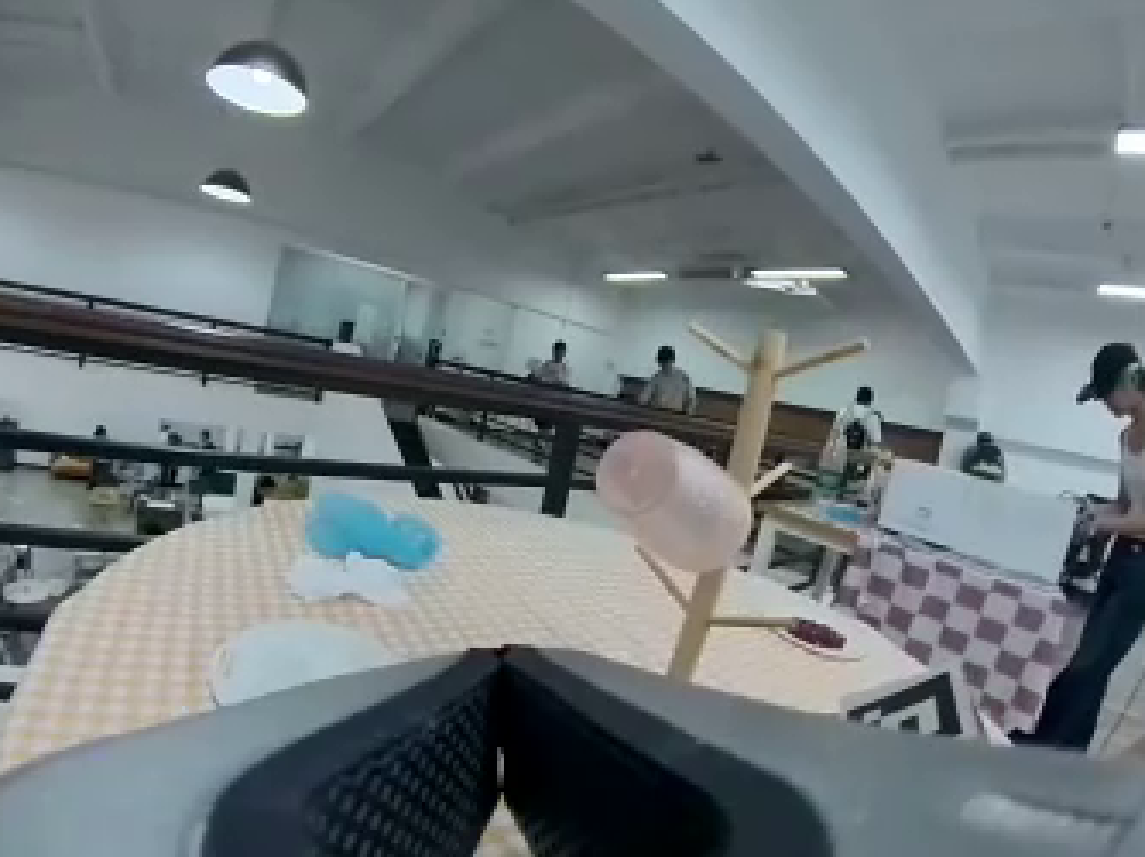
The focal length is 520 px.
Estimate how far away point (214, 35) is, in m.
3.720
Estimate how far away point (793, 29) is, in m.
1.736
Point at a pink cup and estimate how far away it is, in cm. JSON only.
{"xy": [673, 498], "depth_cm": 28.5}
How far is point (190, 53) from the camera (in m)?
3.970
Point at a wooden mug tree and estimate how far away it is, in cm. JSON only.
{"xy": [766, 371], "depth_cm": 35.1}
